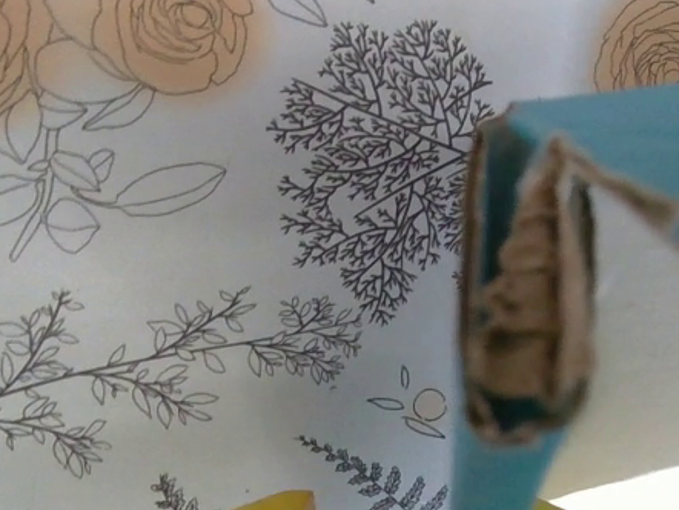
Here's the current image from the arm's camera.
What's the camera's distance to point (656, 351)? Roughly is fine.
About 12 centimeters.

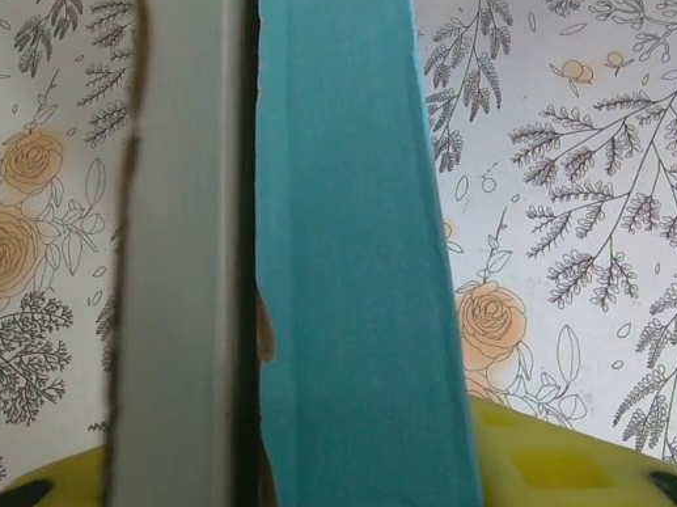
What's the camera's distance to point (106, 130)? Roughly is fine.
About 22 centimeters.

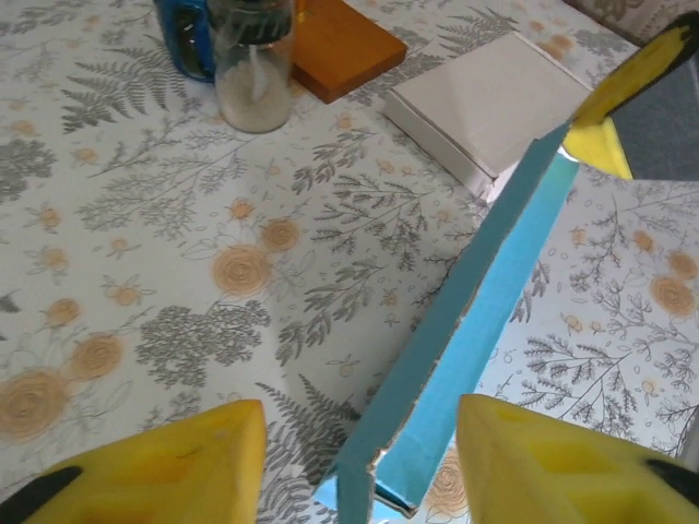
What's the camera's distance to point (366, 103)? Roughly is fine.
About 42 centimeters.

